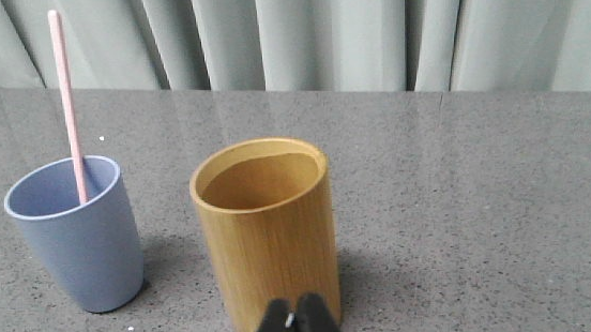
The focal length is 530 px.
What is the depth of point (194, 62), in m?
0.759
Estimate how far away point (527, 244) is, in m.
0.418
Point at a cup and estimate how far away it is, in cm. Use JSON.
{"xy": [87, 244], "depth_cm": 36.1}
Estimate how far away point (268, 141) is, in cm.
34.1
